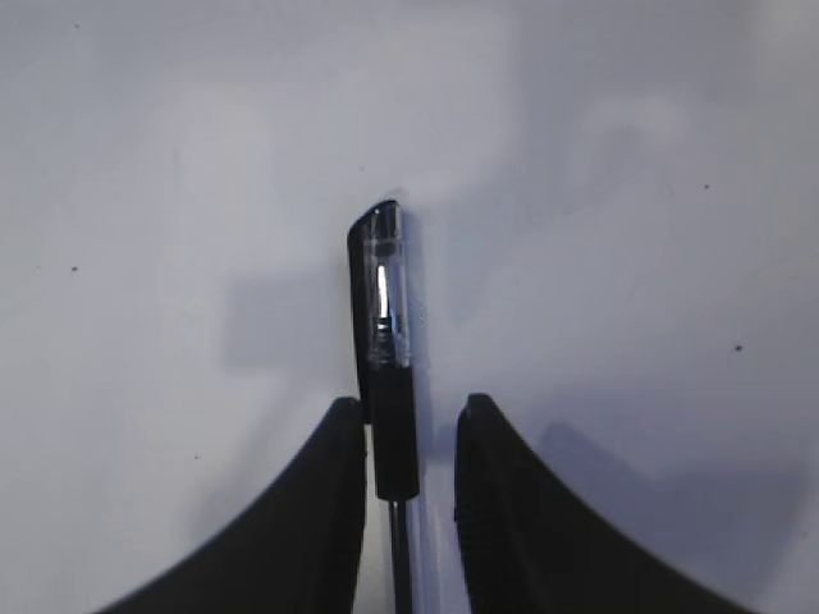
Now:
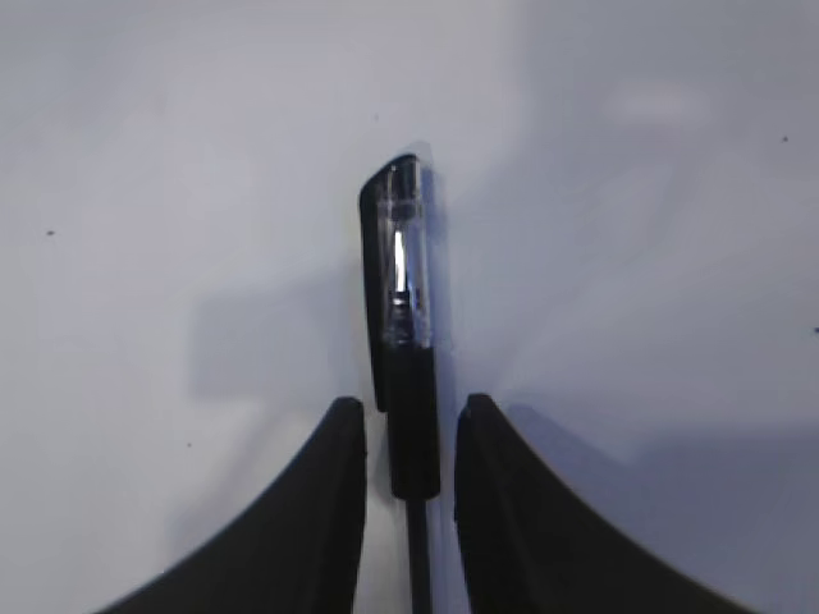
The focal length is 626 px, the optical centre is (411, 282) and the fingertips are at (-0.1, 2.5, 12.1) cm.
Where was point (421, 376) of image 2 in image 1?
[402, 391]
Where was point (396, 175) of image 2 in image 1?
[379, 218]
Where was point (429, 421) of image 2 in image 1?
[409, 431]
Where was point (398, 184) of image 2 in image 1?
[381, 225]
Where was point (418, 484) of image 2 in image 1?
[400, 487]
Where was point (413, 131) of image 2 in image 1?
[394, 177]
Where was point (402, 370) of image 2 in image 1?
[385, 386]
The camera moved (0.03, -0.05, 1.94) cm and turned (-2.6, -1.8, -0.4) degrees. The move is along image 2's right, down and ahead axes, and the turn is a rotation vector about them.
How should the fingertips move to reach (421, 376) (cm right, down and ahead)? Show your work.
In image 1: (402, 391)
Lens distortion: small
Corrected for the turn = (402, 391) rotated by (2.6, 1.8, 0.4) degrees = (421, 362)
Disparity in y = 362 − 376 = -14 px
Pixels from centre = 362 − 282 = 80 px
Depth = (focal length × move down − pixels from centre × move ahead) ÷ disparity = (626 × (-0.05) − 80 × 1.94) ÷ (-14) = (-31.3 − 155.2) ÷ (-14) = -186.5 ÷ (-14) = 13.3 cm
Right of the camera = (x − centre x) × depth ÷ focal length = (421 − 411) × 13.3 ÷ 626 = 0.2 cm
Down from the camera = (y − centre y) × depth ÷ focal length = (376 − 282) × 13.3 ÷ 626 = 2.0 cm
Offset = (right, down, depth) − fingertips = (0.2, 2.0, 13.3) − (-0.1, 2.5, 12.1) = (0.3, -0.5, 1.2) cm
If I closed now, would that point be between the fingertips? maybe
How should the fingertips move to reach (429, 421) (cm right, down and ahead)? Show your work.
In image 1: (409, 431)
Lens distortion: small
Corrected for the turn = (409, 431) rotated by (2.6, 1.8, 0.4) degrees = (428, 401)
Disparity in y = 401 − 421 = -20 px
Pixels from centre = 401 − 282 = 119 px
Depth = (focal length × move down − pixels from centre × move ahead) ÷ disparity = (626 × (-0.05) − 119 × 1.94) ÷ (-20) = (-31.3 − 230.86) ÷ (-20) = -262.16 ÷ (-20) = 13.1 cm
Right of the camera = (x − centre x) × depth ÷ focal length = (429 − 411) × 13.1 ÷ 626 = 0.4 cm
Down from the camera = (y − centre y) × depth ÷ focal length = (421 − 282) × 13.1 ÷ 626 = 2.9 cm
Offset = (right, down, depth) − fingertips = (0.4, 2.9, 13.1) − (-0.1, 2.5, 12.1) = (0.5, 0.4, 1.0) cm
If I closed now, would that point be between the fingertips? maybe
